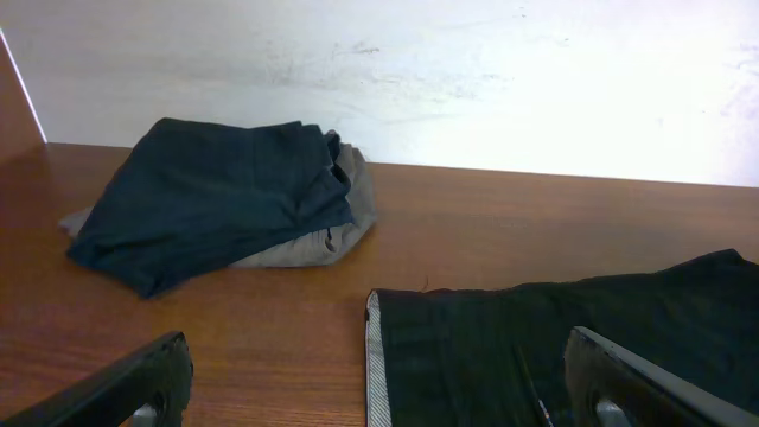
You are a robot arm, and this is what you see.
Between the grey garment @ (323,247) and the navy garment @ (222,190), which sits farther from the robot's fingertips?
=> The navy garment.
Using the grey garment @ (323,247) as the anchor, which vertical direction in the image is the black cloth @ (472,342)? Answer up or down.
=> Down.
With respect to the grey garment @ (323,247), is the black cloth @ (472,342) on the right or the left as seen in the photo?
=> Right.
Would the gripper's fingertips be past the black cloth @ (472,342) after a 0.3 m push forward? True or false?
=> True.
